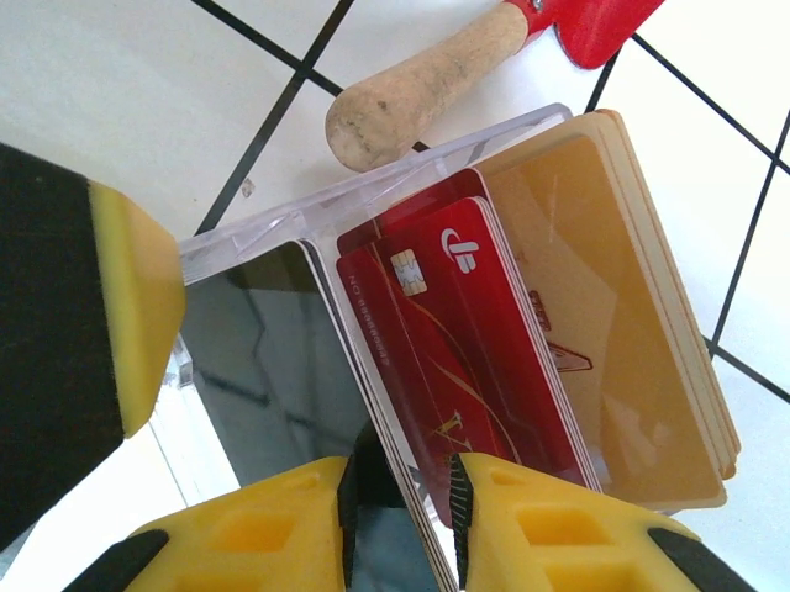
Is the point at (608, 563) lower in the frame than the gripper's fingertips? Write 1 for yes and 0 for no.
1
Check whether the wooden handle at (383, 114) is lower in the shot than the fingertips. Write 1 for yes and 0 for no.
0
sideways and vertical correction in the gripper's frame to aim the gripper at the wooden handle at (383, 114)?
left: 0.5 cm, up: 6.0 cm
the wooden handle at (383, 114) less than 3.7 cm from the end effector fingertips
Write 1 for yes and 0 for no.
0
